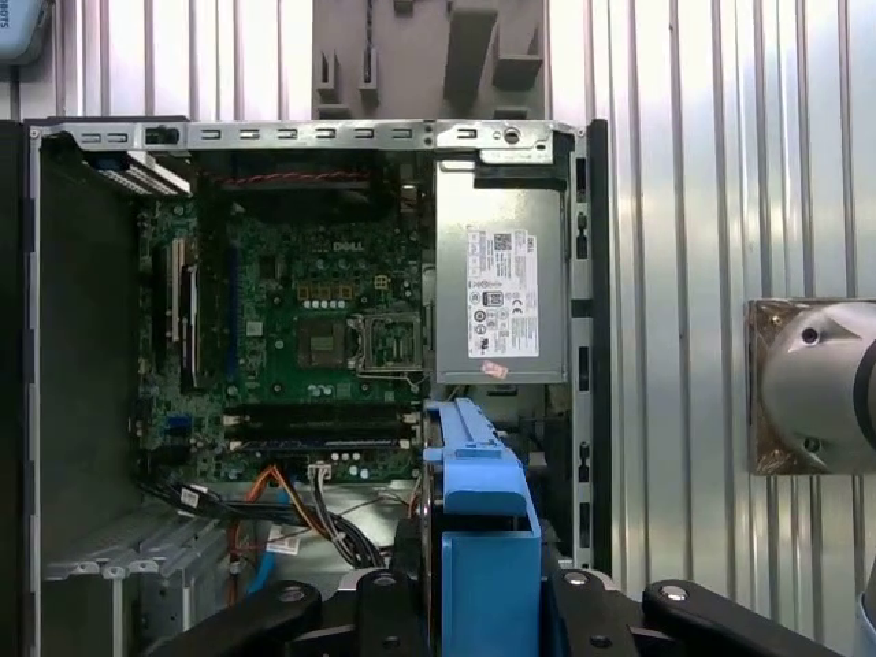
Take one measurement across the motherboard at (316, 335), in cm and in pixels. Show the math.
Actual span: about 24.6 cm
Opposite edges: (139, 330), (421, 338)
Span in the image = sqrt((421 - 139)^2 + (338 - 330)^2) = 282 px
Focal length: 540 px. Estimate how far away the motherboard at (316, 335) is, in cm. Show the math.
Depth = focal length * actual span / span in the image = 540 * 24.6 / 282 = 47.1 cm
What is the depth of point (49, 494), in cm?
32.9
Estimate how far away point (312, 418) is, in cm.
46.2
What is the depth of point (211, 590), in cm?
37.5
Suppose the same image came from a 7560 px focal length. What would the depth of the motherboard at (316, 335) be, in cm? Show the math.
Depth = focal length * actual span / span in the image = 7560 * 24.6 / 282 = 659.5 cm
